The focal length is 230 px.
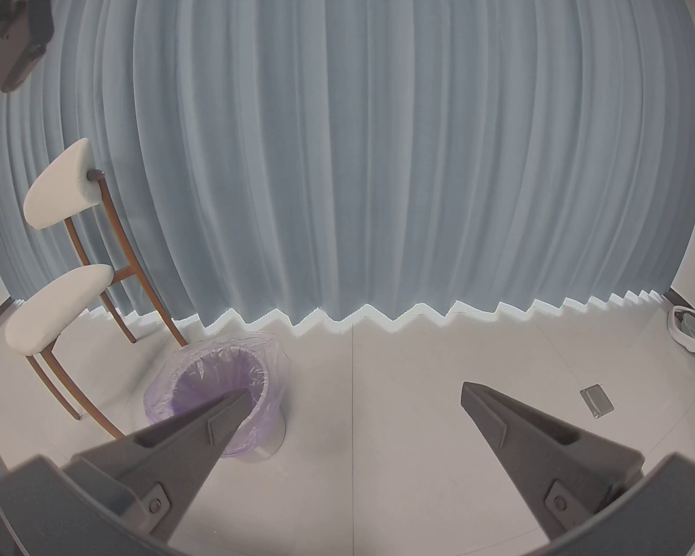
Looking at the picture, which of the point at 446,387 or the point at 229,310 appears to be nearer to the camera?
the point at 446,387

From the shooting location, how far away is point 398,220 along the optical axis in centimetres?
64.8

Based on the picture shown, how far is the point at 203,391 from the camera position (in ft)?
1.415

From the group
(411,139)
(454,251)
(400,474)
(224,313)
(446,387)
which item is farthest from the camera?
(224,313)

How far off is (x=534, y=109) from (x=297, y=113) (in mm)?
683

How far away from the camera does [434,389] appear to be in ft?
1.967

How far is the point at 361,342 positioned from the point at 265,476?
50.3 centimetres

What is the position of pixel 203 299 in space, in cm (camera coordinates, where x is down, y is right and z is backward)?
(8.3, -56.5, -81.6)

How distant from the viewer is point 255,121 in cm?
52.4

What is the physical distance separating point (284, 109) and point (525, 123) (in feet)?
2.251

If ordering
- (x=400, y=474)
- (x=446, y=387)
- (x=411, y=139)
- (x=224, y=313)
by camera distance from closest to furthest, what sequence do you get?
(x=400, y=474)
(x=411, y=139)
(x=446, y=387)
(x=224, y=313)

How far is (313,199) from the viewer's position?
0.664m

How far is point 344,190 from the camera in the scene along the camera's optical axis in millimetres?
615

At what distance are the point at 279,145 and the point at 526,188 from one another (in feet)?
2.431

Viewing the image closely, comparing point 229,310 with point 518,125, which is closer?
point 518,125

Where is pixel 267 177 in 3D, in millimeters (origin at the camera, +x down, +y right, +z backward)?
(-271, -218, -576)

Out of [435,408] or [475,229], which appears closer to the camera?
[435,408]

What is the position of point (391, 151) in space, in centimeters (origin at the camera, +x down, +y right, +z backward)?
(-34.0, 11.6, -56.3)

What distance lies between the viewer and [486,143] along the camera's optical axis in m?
0.528

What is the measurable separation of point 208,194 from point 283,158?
0.855 ft

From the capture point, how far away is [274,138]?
1.796ft

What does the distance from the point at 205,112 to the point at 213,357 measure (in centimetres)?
64.9

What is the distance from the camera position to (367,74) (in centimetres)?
47.8
